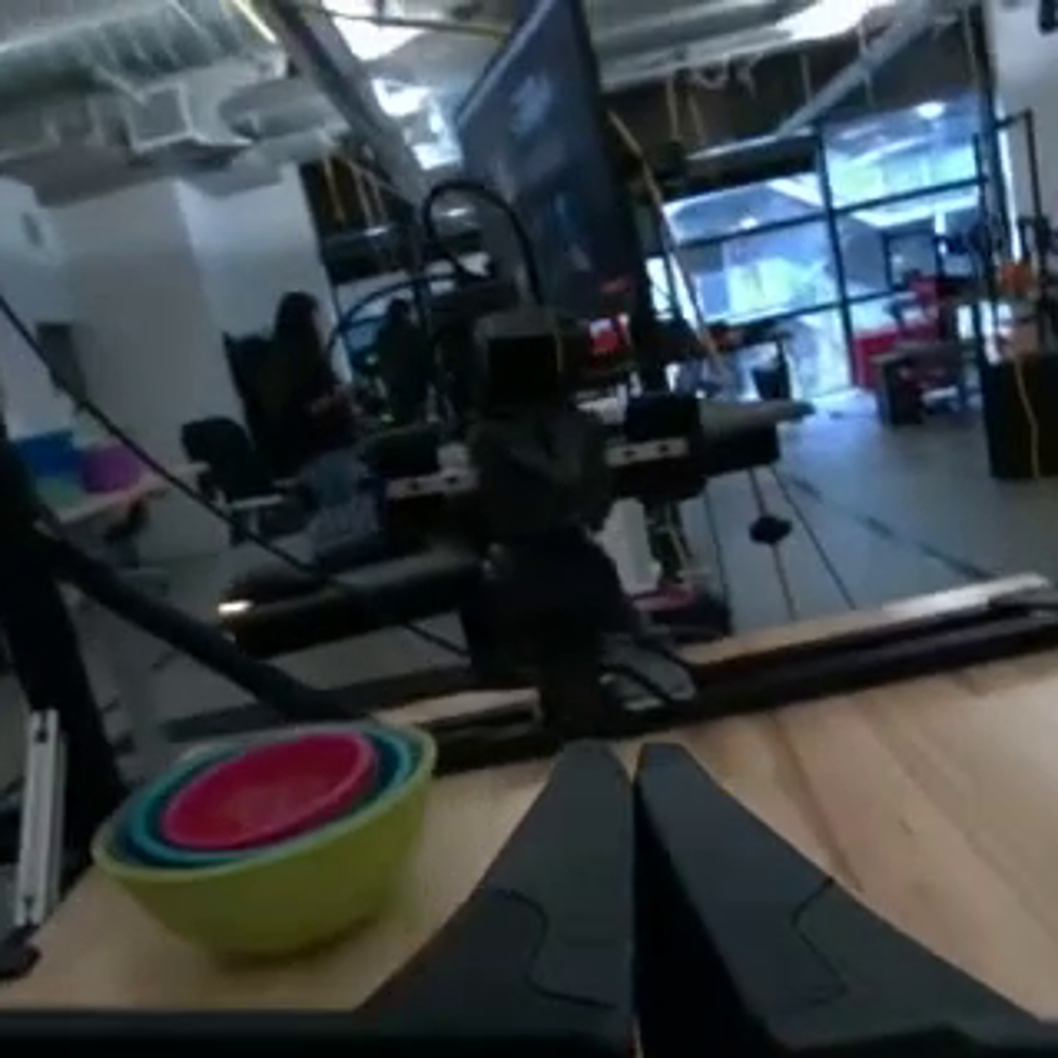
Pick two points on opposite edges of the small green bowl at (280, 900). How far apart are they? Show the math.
Physical size ≈ 14.5 cm
Edges: (143, 906), (424, 815)
Size in pixels = √((424 − 143)² + (906 − 815)²) = 295 px
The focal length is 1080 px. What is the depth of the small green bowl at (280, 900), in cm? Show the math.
Distance = focal length × physical size ÷ size in pixels = 1080 × 14.5 ÷ 295 = 53.1 cm
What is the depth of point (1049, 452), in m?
4.236
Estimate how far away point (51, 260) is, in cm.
494.4
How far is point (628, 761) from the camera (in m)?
0.708
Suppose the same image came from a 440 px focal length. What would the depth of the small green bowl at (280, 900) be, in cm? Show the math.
Distance = focal length × physical size ÷ size in pixels = 440 × 14.5 ÷ 295 = 21.6 cm
